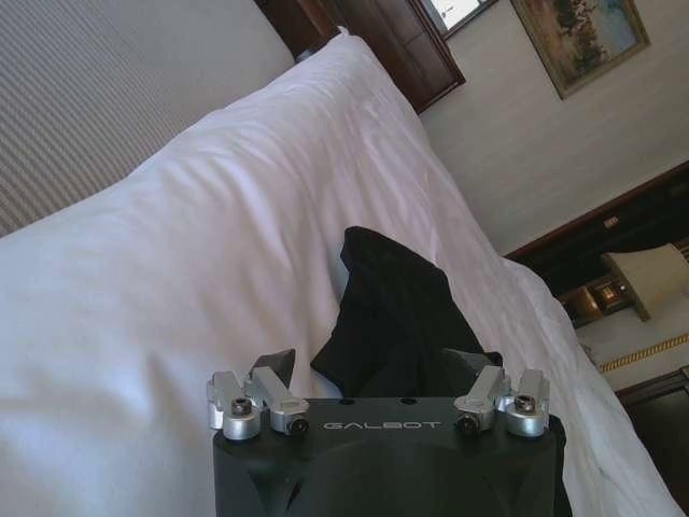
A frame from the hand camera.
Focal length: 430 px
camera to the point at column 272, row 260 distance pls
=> 11.4 inches
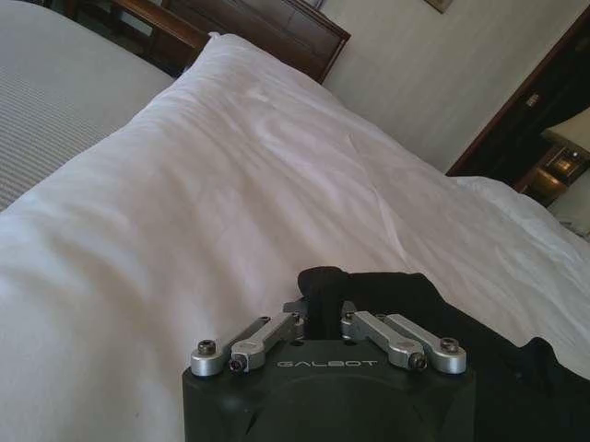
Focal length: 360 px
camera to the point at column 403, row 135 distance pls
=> 130.2 inches
